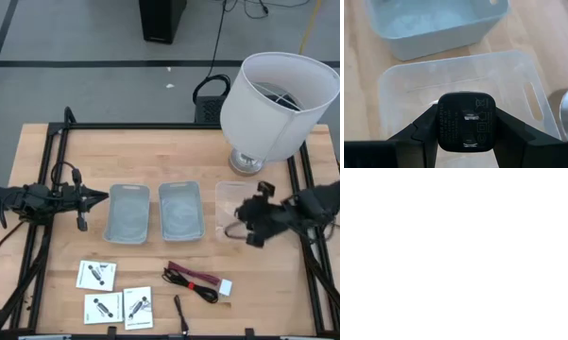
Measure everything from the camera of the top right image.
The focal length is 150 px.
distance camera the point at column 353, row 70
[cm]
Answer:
I'd say 22.3 cm.
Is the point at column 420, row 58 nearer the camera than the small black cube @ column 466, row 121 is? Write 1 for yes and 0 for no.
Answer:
0
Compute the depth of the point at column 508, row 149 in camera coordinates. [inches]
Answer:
That's 2.8 in.
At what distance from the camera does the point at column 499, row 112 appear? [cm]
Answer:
The depth is 8.9 cm.
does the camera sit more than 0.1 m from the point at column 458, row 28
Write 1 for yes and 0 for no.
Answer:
1
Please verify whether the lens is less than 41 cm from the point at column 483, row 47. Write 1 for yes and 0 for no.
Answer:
1
